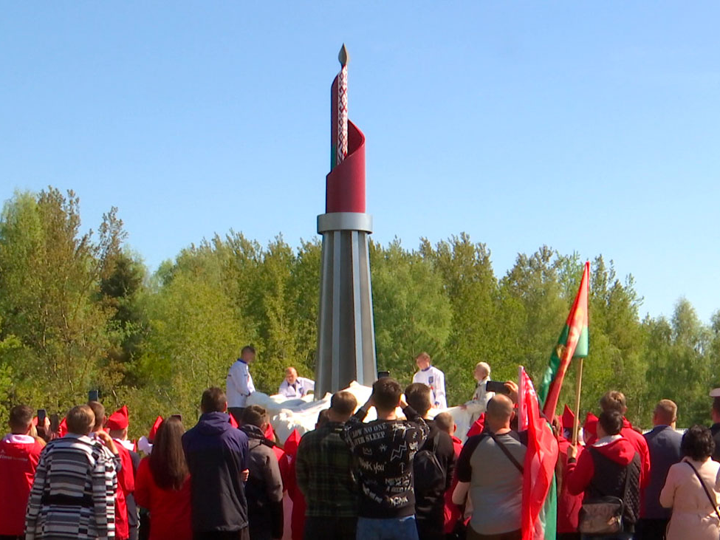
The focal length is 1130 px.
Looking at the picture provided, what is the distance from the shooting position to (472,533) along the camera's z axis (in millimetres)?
7007

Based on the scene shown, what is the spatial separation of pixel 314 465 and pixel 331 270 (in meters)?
14.3

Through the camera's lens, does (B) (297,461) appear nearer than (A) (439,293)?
Yes

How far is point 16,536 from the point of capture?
8.58m

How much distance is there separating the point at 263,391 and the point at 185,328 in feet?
12.5

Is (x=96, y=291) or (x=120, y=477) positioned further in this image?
(x=96, y=291)

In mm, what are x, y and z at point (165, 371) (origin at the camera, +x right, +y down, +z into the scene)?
(-7835, 4114, 46035)

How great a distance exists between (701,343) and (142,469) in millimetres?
60865

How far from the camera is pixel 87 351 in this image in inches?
1440

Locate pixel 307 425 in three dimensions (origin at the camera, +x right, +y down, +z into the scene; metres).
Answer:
(-0.84, 2.50, 18.23)

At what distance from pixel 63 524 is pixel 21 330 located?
3329cm

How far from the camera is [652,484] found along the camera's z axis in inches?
351

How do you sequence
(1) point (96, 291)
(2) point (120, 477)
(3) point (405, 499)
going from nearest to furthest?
1. (3) point (405, 499)
2. (2) point (120, 477)
3. (1) point (96, 291)

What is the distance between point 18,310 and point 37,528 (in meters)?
35.5

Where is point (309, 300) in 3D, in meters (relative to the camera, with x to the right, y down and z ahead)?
(-2.09, 1.24, 46.57)

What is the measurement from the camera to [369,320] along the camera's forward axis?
21.4 meters

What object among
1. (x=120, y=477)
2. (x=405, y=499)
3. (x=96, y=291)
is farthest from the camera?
(x=96, y=291)

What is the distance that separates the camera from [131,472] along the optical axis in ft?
27.3

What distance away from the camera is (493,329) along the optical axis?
147 feet

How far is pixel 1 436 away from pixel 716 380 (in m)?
37.3

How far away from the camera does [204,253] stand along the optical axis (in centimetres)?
5776

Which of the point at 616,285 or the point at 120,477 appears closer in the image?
the point at 120,477

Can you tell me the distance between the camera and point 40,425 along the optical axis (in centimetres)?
1183
